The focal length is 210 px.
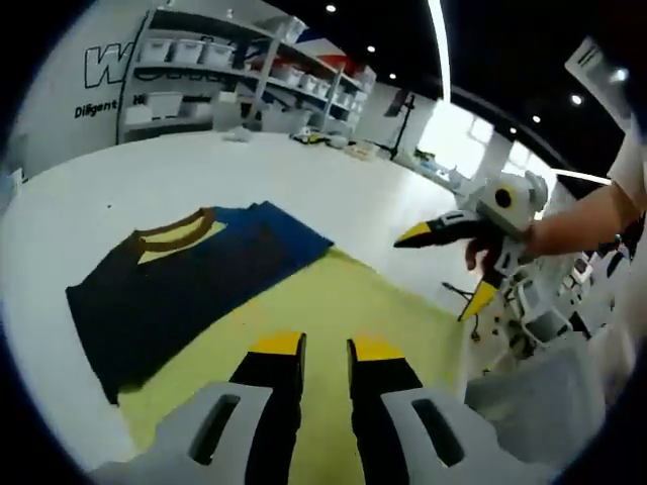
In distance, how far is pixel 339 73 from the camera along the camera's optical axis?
277.7 cm

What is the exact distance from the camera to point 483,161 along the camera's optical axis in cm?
418.7

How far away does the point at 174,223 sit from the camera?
0.258 metres

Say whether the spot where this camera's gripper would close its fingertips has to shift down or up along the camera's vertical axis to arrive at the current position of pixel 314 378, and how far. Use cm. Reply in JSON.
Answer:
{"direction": "down", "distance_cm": 6.9}

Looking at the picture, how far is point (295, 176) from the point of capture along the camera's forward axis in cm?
58.2

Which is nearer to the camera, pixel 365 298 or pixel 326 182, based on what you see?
pixel 365 298

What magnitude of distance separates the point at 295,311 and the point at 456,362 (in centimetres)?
21.5

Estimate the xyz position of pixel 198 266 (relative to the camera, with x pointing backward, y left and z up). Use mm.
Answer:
(-217, 151, -28)

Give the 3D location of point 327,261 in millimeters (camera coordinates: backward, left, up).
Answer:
(-304, 1, -27)

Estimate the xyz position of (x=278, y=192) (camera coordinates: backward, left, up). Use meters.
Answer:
(-0.456, 0.109, 0.109)

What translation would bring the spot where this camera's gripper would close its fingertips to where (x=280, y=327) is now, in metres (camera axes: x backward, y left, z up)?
(-0.070, 0.044, -0.033)

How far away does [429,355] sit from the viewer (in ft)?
0.692

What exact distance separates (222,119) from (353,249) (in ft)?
6.864

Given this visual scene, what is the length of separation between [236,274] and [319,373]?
0.141 metres

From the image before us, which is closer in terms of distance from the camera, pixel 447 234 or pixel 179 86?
pixel 447 234

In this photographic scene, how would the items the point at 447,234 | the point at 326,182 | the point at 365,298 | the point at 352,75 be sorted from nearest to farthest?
the point at 447,234
the point at 365,298
the point at 326,182
the point at 352,75

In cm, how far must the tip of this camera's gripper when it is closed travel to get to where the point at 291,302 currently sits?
10.9

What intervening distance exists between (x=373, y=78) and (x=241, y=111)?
13.424ft

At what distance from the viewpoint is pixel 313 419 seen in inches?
5.02

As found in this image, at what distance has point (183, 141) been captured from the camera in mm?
632

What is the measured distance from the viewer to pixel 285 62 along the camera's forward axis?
2469mm

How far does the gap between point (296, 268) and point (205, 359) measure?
16.0 cm

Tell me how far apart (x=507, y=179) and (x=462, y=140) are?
588.2 centimetres

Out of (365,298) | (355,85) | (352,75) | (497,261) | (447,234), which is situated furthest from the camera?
(352,75)

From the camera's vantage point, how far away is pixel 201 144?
2.090ft

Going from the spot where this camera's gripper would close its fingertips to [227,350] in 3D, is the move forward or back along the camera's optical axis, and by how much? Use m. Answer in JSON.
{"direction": "forward", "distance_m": 0.031}

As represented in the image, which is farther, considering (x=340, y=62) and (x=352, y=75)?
(x=352, y=75)
